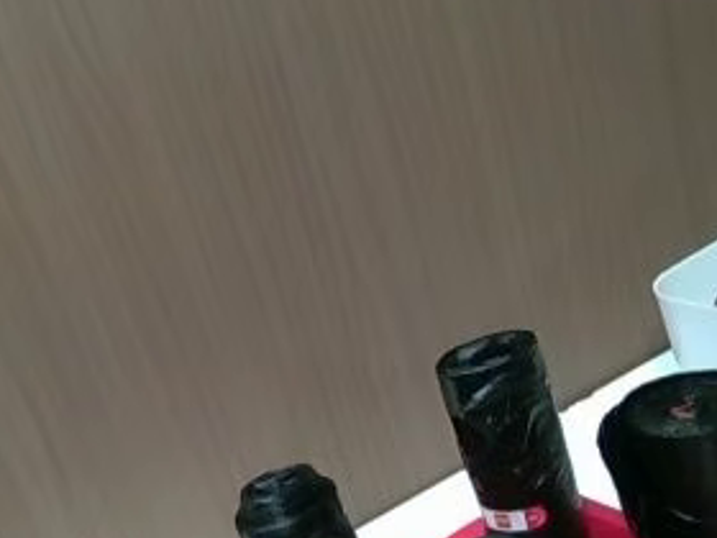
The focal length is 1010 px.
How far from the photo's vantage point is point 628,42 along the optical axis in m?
0.696

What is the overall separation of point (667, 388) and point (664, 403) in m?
0.011

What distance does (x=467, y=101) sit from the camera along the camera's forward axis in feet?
2.102

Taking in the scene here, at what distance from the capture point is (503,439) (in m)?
0.427

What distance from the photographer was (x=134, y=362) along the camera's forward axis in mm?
560

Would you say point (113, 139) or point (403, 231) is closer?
point (113, 139)

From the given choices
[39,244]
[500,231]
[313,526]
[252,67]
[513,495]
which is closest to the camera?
[313,526]

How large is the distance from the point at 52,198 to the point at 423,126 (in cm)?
23.1

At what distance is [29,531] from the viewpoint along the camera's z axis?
1.784ft

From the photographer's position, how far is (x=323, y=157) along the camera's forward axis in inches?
23.58

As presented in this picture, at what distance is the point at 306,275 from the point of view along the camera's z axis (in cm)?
60.5

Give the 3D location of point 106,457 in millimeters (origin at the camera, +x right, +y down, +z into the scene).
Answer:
(-143, 106, 560)

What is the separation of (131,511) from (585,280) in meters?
0.346

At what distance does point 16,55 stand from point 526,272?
1.162 ft

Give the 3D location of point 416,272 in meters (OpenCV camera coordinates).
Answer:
(0.036, 0.003, 0.642)

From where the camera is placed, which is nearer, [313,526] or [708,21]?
[313,526]

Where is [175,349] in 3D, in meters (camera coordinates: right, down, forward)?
(-0.105, 0.046, 0.571)

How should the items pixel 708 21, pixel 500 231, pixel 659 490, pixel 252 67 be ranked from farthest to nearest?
pixel 708 21 → pixel 500 231 → pixel 252 67 → pixel 659 490

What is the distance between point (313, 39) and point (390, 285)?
6.19 inches

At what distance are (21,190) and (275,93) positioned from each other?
0.153m

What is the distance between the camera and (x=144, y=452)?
0.571 m

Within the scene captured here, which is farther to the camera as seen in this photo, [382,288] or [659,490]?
[382,288]

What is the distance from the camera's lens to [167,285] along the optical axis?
22.16 inches
